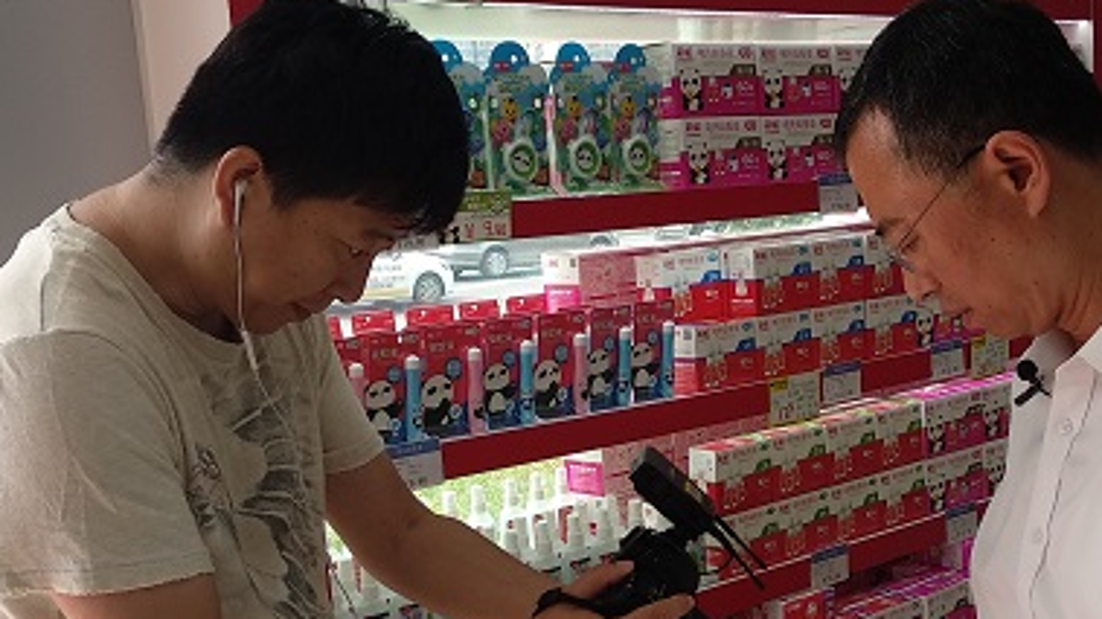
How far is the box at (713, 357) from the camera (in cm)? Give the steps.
Edge pixels: (673, 357), (764, 357)
Actual size ≈ 14.1 cm
Apparent size = 764 − 673 = 91 px
Focal length ≈ 1530 px
Distance = focal length × actual size ÷ apparent size = 1530 × 14.1 ÷ 91 = 237.1 cm
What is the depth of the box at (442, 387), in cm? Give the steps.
Edge pixels: (445, 323), (447, 437)
Actual size ≈ 15.3 cm
Apparent size = √((447 − 445)² + (437 − 323)²) = 114 px
Distance = focal length × actual size ÷ apparent size = 1530 × 15.3 ÷ 114 = 205.3 cm
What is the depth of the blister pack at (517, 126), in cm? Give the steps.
Edge pixels: (516, 42), (518, 194)
Actual size ≈ 20.6 cm
Apparent size = √((518 − 516)² + (194 − 42)²) = 152 px
Distance = focal length × actual size ÷ apparent size = 1530 × 20.6 ÷ 152 = 207.4 cm
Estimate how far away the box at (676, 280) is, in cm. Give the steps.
Edge pixels: (636, 277), (728, 277)
Actual size ≈ 14.5 cm
Apparent size = 728 − 636 = 92 px
Distance = focal length × actual size ÷ apparent size = 1530 × 14.5 ÷ 92 = 241.1 cm
